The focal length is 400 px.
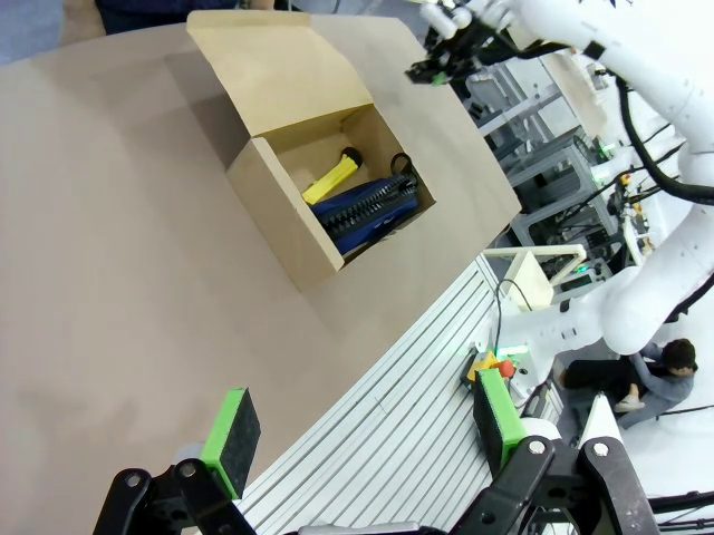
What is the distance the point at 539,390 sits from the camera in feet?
3.215

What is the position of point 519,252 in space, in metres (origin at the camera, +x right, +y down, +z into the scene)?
(0.580, -0.074, 1.375)

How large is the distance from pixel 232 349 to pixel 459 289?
0.623m

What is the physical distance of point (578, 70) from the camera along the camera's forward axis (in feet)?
8.066

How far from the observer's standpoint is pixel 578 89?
215.2cm

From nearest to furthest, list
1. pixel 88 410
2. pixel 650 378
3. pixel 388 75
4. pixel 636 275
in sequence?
pixel 88 410 → pixel 636 275 → pixel 388 75 → pixel 650 378

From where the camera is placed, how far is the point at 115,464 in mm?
315

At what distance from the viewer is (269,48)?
1.601 feet

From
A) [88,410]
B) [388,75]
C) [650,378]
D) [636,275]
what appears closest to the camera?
[88,410]

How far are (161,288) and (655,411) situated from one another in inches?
109.96

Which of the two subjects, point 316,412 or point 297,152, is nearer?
point 316,412

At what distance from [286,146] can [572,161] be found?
82.41 inches

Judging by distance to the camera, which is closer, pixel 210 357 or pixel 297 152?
pixel 210 357

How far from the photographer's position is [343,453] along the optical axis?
0.624 m

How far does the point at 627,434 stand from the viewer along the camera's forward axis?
89.37 inches

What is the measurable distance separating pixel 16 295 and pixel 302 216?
32.4cm

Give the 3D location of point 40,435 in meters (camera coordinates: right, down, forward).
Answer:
(-0.299, 0.153, 0.277)

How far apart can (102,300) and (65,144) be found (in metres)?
0.192

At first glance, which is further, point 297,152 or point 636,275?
point 636,275

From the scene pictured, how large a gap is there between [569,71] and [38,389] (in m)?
2.928

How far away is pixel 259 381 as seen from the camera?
442 millimetres

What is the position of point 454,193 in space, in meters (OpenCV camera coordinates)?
(0.197, -0.162, 0.797)

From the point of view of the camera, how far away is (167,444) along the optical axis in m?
0.356
